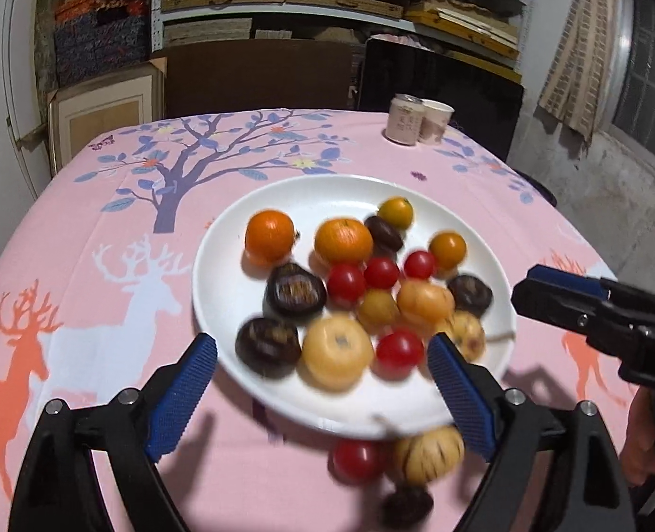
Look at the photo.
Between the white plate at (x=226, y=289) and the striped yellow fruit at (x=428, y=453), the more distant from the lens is the white plate.
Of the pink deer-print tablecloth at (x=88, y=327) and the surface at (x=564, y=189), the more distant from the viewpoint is the surface at (x=564, y=189).
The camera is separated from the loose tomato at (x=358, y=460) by 13 cm.
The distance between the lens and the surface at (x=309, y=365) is 16 cm.
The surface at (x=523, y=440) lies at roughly 5 cm from the camera.
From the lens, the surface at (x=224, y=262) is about 22 cm away.
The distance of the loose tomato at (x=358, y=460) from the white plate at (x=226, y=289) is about 15 cm.
